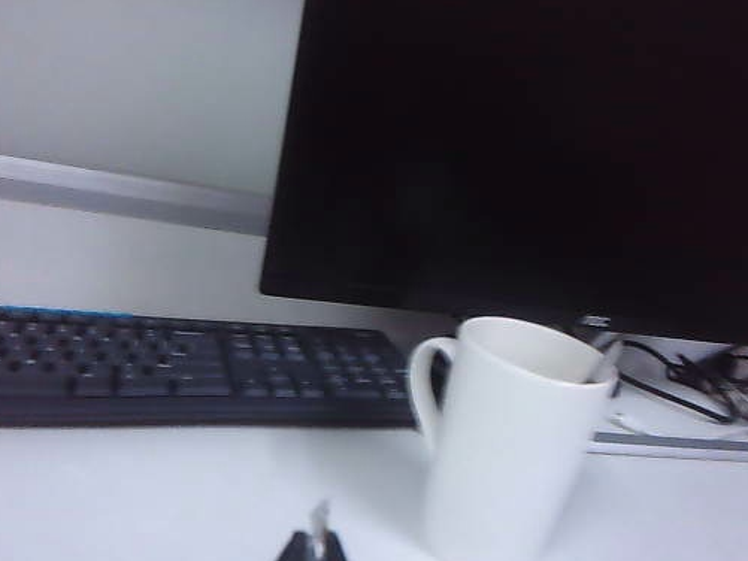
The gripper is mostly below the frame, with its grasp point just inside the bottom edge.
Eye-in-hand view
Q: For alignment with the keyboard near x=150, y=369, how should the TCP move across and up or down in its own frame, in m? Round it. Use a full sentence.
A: The sideways and vertical offset from the gripper's axis to the keyboard near x=150, y=369 is 0.14 meters left and 0.18 meters down.
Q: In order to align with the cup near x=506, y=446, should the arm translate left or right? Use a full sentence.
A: Measured against the claw, the cup near x=506, y=446 lies right.
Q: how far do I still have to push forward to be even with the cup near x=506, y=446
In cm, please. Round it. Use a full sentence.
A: The forward distance from the fingertips along the gripper's axis to the cup near x=506, y=446 is 18 centimeters.
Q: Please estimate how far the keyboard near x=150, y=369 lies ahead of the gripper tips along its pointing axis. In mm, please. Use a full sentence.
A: The axial distance from the jaws to the keyboard near x=150, y=369 is 288 millimeters.
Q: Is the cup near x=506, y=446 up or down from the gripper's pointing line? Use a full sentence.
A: In the gripper frame, pointing straight at the cup near x=506, y=446 requires the gripper to move down.
